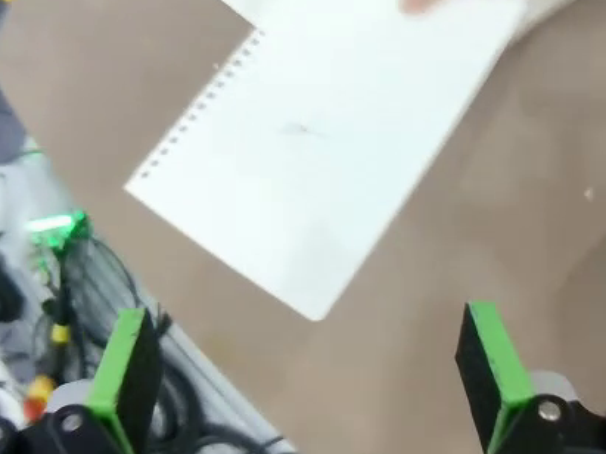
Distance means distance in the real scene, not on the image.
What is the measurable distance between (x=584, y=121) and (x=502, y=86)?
75 mm

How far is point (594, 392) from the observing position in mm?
396

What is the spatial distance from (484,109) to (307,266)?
0.832ft

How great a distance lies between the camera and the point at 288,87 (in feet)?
0.97

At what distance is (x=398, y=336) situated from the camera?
1.541 feet

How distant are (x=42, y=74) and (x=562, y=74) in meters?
0.63

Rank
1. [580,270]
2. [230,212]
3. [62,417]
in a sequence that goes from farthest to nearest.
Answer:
[580,270] > [230,212] > [62,417]

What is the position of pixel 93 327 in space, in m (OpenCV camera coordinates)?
(-0.354, 0.172, 0.850)

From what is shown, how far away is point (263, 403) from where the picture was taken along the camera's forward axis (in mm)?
544

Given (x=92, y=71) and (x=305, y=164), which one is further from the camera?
(x=92, y=71)

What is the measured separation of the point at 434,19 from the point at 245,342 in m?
0.38

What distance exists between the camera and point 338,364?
0.50m

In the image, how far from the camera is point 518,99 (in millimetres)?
404

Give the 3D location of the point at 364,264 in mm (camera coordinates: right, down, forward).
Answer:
(55, 34, 477)

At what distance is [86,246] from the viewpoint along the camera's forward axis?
2.722 feet

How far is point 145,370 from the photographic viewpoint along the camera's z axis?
0.13 metres

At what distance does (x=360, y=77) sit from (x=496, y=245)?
21.2cm

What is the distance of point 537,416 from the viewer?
3.57 inches

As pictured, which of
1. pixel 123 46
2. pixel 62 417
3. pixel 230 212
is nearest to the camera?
pixel 62 417

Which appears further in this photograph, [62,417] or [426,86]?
[426,86]

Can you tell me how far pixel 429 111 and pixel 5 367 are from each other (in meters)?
1.00

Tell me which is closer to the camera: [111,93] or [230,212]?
[230,212]

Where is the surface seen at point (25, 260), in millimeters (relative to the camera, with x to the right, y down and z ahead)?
(-459, 60, 805)
